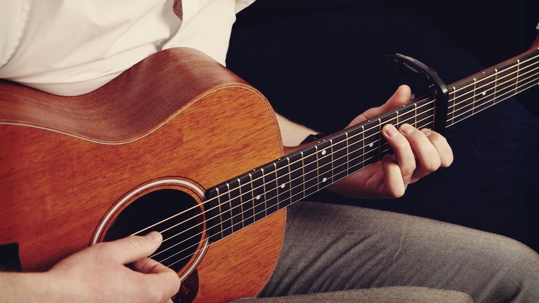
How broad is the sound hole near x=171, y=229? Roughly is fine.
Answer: Approximately 84 millimeters
